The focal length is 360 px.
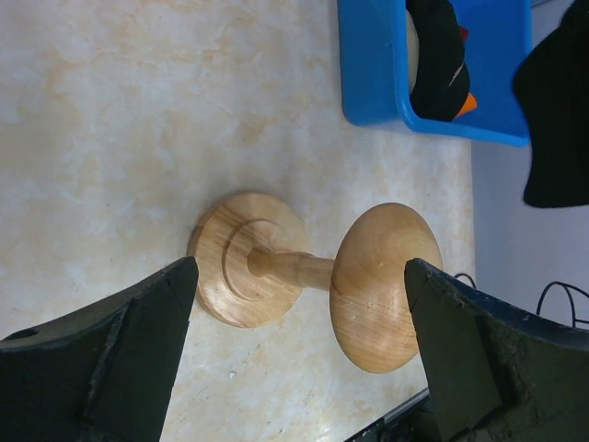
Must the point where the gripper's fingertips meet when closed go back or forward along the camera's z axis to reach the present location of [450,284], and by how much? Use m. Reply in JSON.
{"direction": "back", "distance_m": 0.037}

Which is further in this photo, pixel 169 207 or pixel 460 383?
pixel 169 207

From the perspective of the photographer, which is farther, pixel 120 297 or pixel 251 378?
pixel 251 378

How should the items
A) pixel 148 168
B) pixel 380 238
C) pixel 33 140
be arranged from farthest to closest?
pixel 148 168, pixel 33 140, pixel 380 238

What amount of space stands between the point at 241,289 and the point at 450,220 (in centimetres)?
48.8

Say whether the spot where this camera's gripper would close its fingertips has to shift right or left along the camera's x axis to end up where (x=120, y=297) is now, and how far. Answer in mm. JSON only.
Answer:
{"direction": "left", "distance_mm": 52}

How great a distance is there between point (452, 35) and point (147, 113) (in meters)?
0.39

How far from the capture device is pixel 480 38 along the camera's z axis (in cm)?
68.4

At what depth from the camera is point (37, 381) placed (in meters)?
0.06

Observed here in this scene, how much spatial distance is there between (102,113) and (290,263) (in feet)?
0.73

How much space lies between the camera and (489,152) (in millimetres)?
779

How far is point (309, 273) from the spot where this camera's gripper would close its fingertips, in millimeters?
169

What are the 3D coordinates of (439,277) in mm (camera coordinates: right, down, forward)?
(46, 19, 119)

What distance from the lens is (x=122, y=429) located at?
0.09m

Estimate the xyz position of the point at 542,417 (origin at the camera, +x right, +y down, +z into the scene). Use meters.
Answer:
(0.046, 0.037, 0.066)

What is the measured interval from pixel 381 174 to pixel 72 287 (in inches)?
17.46

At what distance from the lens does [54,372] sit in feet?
0.21

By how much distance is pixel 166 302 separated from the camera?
0.384ft

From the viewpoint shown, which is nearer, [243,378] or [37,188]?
[37,188]

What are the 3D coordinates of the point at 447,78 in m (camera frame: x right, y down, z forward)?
(0.203, -0.195, 0.487)

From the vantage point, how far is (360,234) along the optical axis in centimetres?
23.1

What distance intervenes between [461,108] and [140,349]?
0.65 metres

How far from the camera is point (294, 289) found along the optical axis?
1.444 ft

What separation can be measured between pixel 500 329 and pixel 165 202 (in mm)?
341

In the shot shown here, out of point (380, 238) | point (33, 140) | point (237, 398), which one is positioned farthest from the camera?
point (237, 398)

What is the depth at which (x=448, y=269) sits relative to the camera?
708mm

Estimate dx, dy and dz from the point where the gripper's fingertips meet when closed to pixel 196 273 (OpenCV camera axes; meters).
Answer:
(-0.045, 0.003, 0.006)
